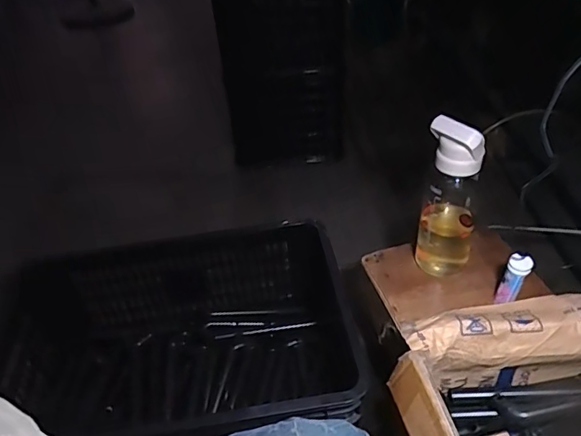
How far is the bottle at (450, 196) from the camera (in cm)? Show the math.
Endpoints: (458, 121), (438, 277)
True size ~ 26.2 cm
Size in the image = sqrt((458 - 438)**2 + (277 - 121)**2) = 157 px
Focal length ~ 480 px
Depth = focal length * true size / size in the image = 480 * 26.2 / 157 = 80.1 cm
